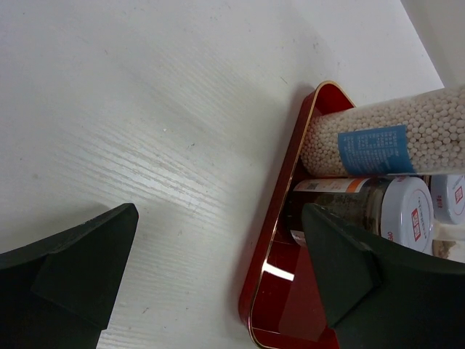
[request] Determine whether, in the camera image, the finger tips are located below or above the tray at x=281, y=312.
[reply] above
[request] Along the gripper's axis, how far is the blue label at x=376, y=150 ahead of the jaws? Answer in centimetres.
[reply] 6 centimetres
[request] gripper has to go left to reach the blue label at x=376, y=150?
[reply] no
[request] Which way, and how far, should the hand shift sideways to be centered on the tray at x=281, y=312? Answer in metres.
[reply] right: 0.05 metres
